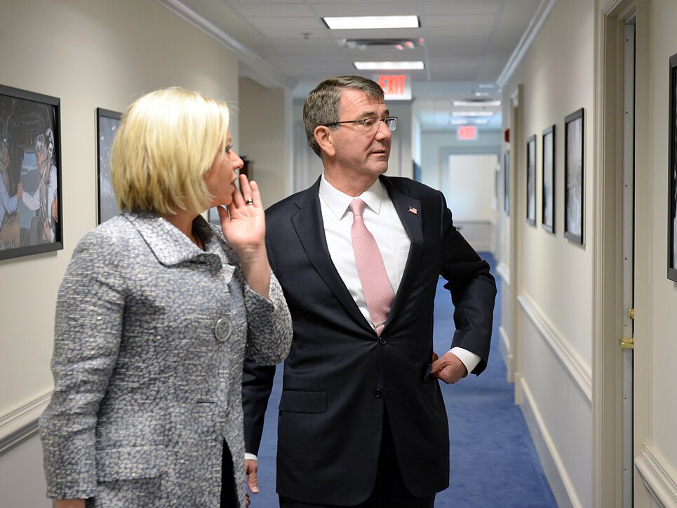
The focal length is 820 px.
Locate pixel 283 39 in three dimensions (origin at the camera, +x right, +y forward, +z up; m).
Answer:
(-0.47, 6.92, 1.80)

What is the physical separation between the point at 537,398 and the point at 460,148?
55.2 ft

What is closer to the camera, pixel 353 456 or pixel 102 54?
pixel 353 456

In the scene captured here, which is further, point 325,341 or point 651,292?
point 651,292

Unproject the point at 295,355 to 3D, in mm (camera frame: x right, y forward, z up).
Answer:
(-111, 2130, -263)

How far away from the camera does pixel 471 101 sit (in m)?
13.5

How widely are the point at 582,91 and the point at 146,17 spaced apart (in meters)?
2.73

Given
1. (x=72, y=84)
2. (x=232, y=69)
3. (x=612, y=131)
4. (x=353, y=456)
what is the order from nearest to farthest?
(x=353, y=456), (x=612, y=131), (x=72, y=84), (x=232, y=69)

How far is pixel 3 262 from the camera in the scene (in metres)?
3.26

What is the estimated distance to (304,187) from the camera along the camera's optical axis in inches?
498

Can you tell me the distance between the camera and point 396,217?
225cm

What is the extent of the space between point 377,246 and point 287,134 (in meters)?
8.13

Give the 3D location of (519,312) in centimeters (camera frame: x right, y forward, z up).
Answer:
(154, 696, -50)

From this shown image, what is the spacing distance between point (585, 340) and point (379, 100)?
194cm

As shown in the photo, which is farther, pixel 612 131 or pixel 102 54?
pixel 102 54

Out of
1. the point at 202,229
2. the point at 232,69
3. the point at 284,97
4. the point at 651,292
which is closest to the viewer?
the point at 202,229

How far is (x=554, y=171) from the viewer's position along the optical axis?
15.4ft

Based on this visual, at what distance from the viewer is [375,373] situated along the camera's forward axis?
2081mm

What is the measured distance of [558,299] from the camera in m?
4.66

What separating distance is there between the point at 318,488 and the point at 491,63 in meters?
7.01

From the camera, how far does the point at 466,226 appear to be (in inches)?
931

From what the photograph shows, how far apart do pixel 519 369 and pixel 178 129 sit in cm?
578

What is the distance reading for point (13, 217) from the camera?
3.29 m
